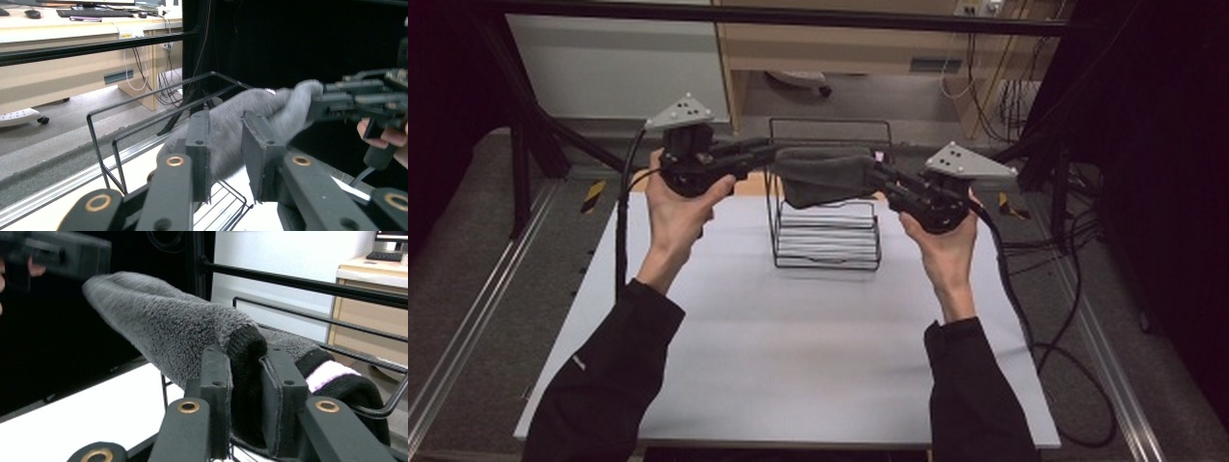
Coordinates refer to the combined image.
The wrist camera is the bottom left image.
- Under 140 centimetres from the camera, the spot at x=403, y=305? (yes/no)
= Yes
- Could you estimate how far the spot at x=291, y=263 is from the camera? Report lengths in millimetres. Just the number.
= 1388
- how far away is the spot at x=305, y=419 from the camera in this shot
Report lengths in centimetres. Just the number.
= 6.7
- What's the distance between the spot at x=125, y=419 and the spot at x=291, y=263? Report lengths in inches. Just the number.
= 47.9
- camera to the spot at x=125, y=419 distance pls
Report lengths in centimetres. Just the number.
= 51.7
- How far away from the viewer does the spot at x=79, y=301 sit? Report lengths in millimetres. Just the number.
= 1333
